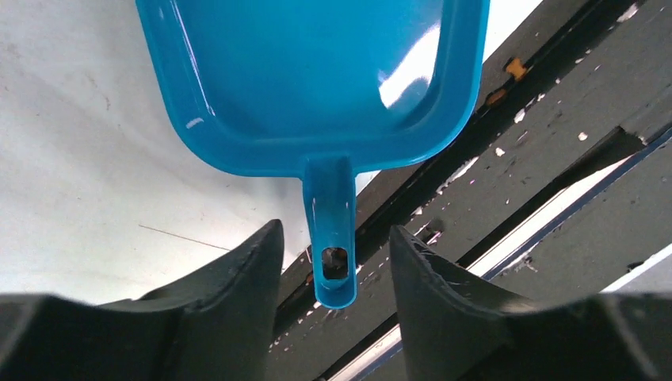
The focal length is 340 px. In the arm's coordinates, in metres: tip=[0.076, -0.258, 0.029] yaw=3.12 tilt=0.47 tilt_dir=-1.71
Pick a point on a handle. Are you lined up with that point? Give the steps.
Handle: pixel (330, 176)
Going straight down, the gripper lands at: (334, 232)
Error right in the picture: about -0.002 m
Error up in the picture: about 0.025 m
Picture right, in the arm's axes = (cos(yaw), sin(yaw)) = (cos(3.12), sin(3.12)) = (-1.000, 0.022)
Picture up, in the arm's axes = (-sin(yaw), cos(yaw)) = (-0.022, -1.000)
Move = error right * picture right + error up * picture up = -0.002 * (-1.000, 0.022) + 0.025 * (-0.022, -1.000) = (0.001, -0.025) m
New position = tip + move = (0.076, -0.258) + (0.001, -0.025) = (0.077, -0.283) m
Distance to move = sqrt(0.001^2 + (-0.025)^2) = 0.025 m
Lined up (within 0.02 m)? 0.025 >= 0.02, so no
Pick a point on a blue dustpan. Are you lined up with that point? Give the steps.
Blue dustpan: pixel (318, 90)
Going straight down, the gripper lands at: (334, 232)
Error right in the picture: about -0.005 m
Error up in the picture: about 0.057 m
Picture right, in the arm's axes = (cos(yaw), sin(yaw)) = (cos(3.12), sin(3.12)) = (-1.000, 0.022)
Picture up, in the arm's axes = (-sin(yaw), cos(yaw)) = (-0.022, -1.000)
Move = error right * picture right + error up * picture up = -0.005 * (-1.000, 0.022) + 0.057 * (-0.022, -1.000) = (0.004, -0.057) m
New position = tip + move = (0.076, -0.258) + (0.004, -0.057) = (0.080, -0.315) m
Distance to move = sqrt(0.004^2 + (-0.057)^2) = 0.057 m
Lined up (within 0.02 m)? 0.057 >= 0.02, so no
